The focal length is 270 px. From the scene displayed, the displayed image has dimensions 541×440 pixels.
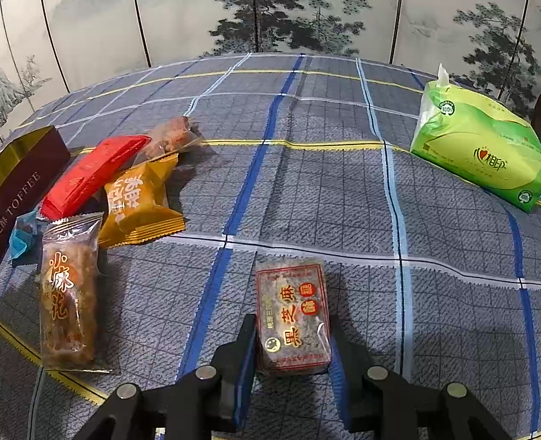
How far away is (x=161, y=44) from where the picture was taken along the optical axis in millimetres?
854

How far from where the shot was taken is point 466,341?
105 millimetres

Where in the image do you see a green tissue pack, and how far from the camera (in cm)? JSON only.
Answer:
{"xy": [482, 151], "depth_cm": 15.9}

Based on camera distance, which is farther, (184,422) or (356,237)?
(356,237)

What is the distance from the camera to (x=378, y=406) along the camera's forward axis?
59 millimetres

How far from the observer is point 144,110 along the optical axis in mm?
316

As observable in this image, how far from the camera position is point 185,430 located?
1.89 inches

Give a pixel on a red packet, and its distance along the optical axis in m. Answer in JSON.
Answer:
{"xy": [91, 177], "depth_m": 0.174}

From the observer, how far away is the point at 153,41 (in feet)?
2.77

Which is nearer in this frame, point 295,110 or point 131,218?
point 131,218

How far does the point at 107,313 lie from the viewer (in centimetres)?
13.1

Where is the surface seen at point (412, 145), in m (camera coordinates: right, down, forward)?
(0.122, -0.069, 0.205)

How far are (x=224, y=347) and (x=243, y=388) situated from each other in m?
0.02

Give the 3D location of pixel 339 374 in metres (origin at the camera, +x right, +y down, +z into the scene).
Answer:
(0.023, 0.052, 0.077)

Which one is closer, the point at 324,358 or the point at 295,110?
the point at 324,358

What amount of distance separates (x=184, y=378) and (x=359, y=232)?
0.12 m

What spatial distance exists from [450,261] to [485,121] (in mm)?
130

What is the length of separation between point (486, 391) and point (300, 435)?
10.3 centimetres

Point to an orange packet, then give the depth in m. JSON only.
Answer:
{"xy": [139, 207], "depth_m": 0.154}

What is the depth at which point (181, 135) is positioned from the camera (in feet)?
0.65

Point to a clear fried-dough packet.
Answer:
[68,294]
